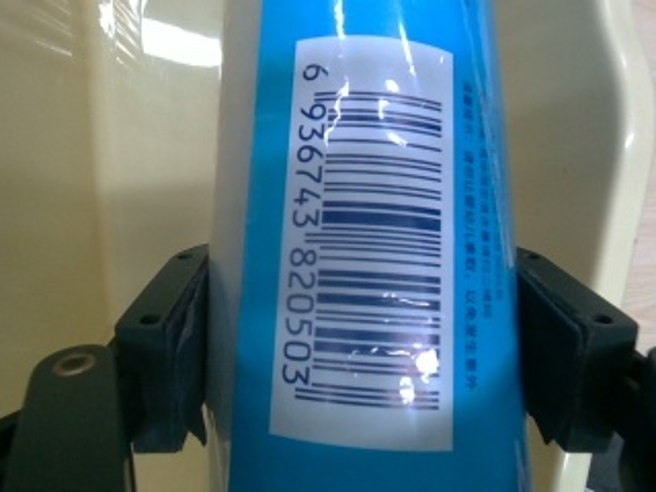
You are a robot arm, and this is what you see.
What distance is point (x=581, y=285) from the camera at, in m? Reply in plain English.
=> Roughly 0.086 metres from the viewpoint.
Point (x=138, y=185) nearer to the lens than point (x=306, y=281)?
=> No.
Which has more distance from the camera: point (x=644, y=337) or point (x=474, y=447)? Reply in plain English.
=> Point (x=644, y=337) is farther.
how far apart point (x=138, y=185) and the white barcode label at (x=365, y=240)
Measure in m. Reply in plain English.
=> It's about 0.177 metres.
Point (x=335, y=70) is how far from point (x=644, y=337), in m? Reply in plain English.
=> Looks like 0.355 metres.
